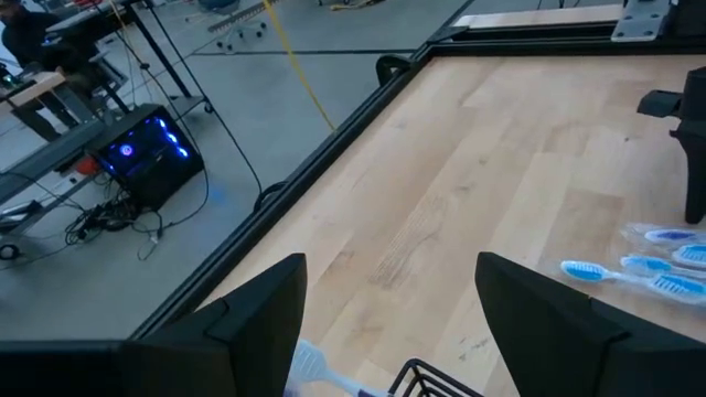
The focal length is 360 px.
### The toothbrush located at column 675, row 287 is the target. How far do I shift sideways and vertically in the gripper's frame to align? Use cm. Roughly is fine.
To line the gripper up with the toothbrush located at column 675, row 287 in its own frame, it should move 23 cm to the right and 10 cm down.

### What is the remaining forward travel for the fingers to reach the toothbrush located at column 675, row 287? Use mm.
The toothbrush located at column 675, row 287 is 132 mm ahead.

